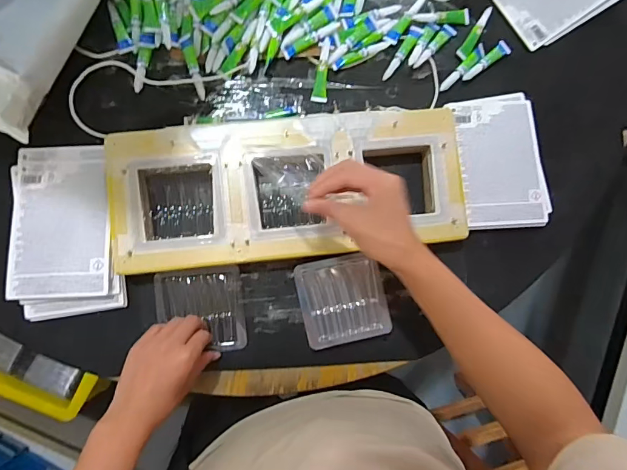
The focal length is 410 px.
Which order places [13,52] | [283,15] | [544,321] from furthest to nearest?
[544,321] > [283,15] > [13,52]

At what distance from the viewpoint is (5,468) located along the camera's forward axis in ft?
1.92

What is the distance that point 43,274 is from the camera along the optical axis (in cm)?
48.7

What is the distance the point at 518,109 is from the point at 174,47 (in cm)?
46.3

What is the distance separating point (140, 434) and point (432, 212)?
40.6cm

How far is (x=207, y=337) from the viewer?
1.515 feet

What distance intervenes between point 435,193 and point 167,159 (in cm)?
32.9

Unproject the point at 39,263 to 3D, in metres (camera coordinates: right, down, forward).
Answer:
(-0.324, 0.034, 0.488)

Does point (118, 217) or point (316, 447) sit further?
point (118, 217)

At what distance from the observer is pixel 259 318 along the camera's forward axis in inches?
20.50

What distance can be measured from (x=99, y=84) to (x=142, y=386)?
1.227 ft

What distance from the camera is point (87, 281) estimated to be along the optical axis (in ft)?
1.60

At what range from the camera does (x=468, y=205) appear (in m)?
0.54

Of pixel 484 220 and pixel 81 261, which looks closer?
pixel 81 261

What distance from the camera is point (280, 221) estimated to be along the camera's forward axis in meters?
0.51

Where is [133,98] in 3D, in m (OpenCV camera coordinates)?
(-0.230, -0.175, 0.530)

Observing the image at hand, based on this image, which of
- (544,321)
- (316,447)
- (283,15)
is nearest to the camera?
(316,447)

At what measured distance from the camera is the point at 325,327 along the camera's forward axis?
511 mm

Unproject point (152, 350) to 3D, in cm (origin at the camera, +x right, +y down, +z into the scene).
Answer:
(-16.4, 11.8, 42.3)

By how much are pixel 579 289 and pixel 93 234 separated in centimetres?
138.3

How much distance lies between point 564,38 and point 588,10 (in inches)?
2.24

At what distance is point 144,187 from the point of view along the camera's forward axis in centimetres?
49.0
